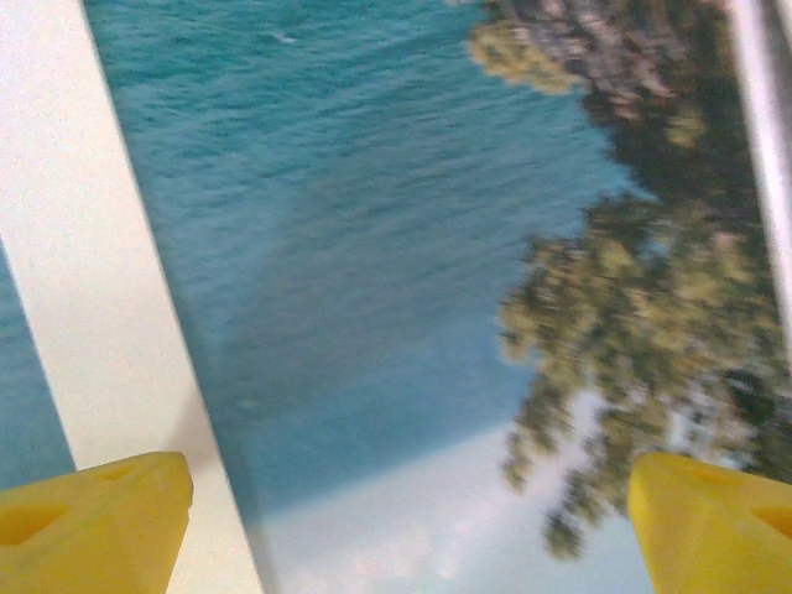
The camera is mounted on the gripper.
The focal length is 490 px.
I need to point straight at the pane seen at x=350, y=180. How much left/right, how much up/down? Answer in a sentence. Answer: Move 0.6 inches left and 1.8 inches up to align with the pane seen at x=350, y=180.
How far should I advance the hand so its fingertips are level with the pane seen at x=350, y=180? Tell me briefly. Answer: Looks like 2.1 inches.
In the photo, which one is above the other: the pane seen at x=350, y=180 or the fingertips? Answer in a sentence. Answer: The pane seen at x=350, y=180 appears above the fingertips in the photo.
